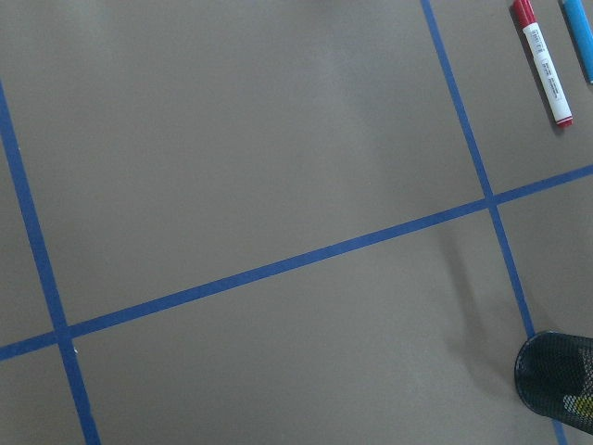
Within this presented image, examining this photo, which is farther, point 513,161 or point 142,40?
point 513,161

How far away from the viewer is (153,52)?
36.9 cm

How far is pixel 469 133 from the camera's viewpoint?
0.431 metres

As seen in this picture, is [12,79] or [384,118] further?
[384,118]

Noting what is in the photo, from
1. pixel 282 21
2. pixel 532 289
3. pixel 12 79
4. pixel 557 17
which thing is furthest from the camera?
pixel 557 17

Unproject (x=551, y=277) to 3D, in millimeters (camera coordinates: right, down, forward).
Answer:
(260, 54, 437)

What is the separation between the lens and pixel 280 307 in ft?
1.221

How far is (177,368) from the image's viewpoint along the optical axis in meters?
0.349

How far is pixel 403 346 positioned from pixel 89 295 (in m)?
0.273

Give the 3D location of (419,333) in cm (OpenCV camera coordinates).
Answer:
(11.4, 10.1, 39.9)

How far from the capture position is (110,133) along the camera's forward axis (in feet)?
1.165

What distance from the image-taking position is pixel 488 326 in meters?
0.416

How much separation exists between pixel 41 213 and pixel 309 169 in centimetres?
22.3

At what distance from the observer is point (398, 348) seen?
0.393 metres

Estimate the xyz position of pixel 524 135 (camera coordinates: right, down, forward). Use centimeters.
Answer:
(23.7, -9.2, 44.6)

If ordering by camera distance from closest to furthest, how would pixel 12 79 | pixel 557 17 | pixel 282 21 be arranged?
pixel 12 79 → pixel 282 21 → pixel 557 17

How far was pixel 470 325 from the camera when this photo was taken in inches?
16.19

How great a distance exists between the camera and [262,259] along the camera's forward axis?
1.224ft

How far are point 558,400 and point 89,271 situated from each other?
413mm

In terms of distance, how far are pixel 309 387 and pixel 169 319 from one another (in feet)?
0.437

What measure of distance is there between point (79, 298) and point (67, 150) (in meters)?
0.119

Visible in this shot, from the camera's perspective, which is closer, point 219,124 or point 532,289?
point 219,124

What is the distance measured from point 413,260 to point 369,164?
3.90 inches
